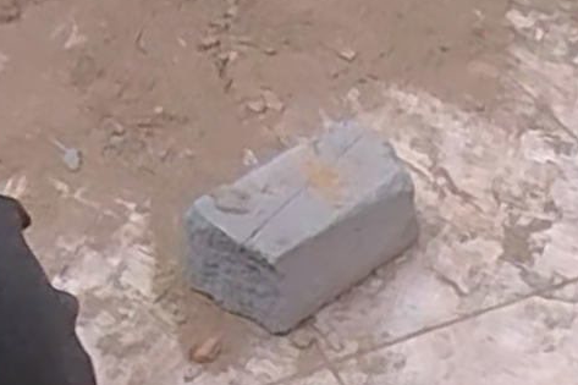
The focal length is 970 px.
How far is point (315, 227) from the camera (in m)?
0.82
